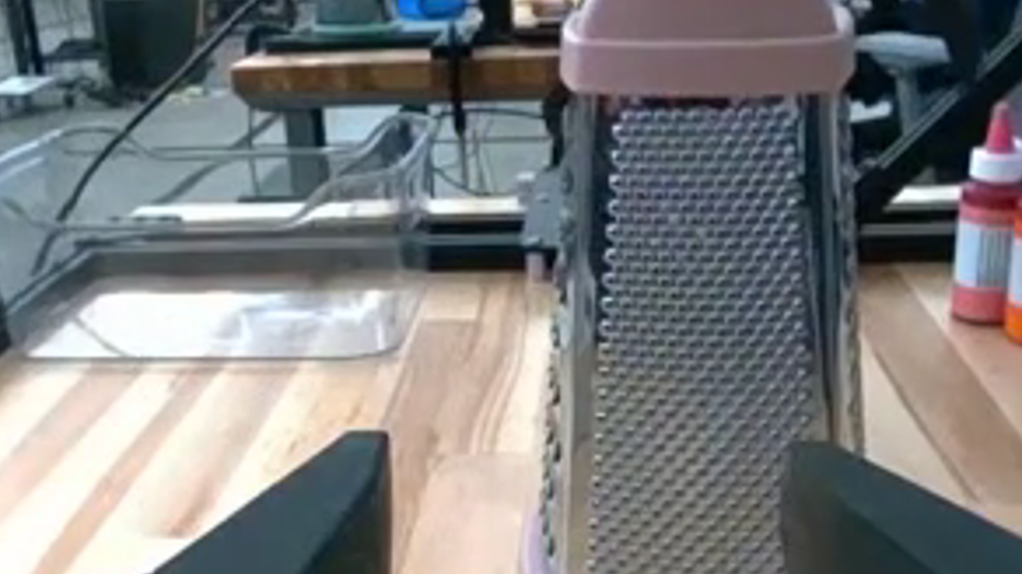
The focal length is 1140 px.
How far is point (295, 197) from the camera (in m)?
0.685
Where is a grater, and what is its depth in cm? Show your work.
Position in the image: (694, 302)
Endpoints: (561, 242), (851, 261)
Apparent size = sqrt((851 - 561)^2 + (261 - 242)^2) = 291 px
Actual size: about 8.4 cm
Distance = focal length * actual size / apparent size = 1140 * 8.4 / 291 = 32.9 cm
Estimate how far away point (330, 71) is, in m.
1.910
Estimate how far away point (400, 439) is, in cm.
54.2
